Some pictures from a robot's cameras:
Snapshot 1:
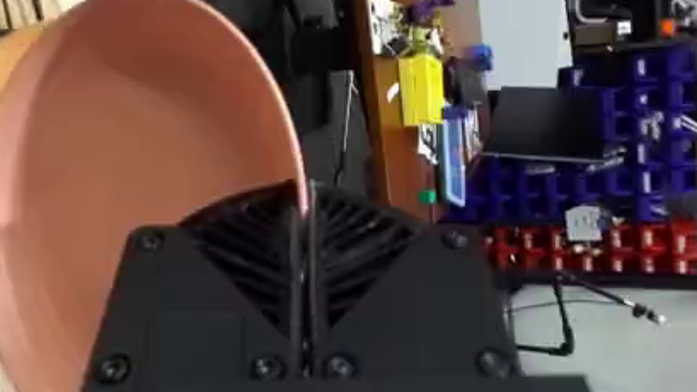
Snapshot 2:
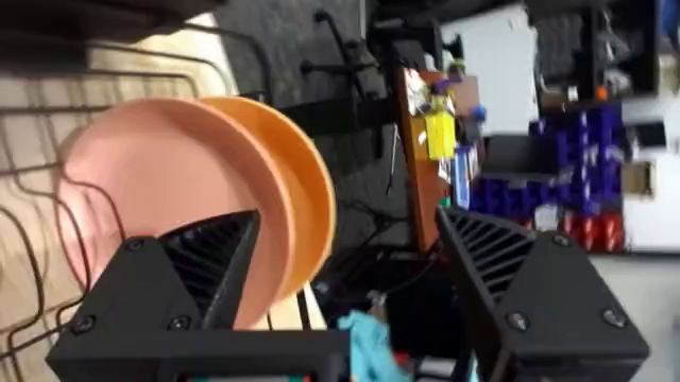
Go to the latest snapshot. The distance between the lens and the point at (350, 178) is 9.2 ft.
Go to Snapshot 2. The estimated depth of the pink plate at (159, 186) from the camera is 1.0 ft.
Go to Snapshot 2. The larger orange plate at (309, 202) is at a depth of 1.0 ft.
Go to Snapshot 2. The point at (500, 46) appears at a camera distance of 11.5 ft.
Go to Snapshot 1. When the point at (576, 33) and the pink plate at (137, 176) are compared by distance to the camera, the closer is the pink plate at (137, 176).
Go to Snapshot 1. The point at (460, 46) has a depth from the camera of 7.9 ft.
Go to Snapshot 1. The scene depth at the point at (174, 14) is 0.7 ft.
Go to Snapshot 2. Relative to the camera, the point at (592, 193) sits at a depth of 11.7 ft.
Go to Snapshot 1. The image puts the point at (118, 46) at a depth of 0.7 ft.
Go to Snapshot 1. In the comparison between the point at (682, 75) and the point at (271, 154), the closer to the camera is the point at (271, 154).
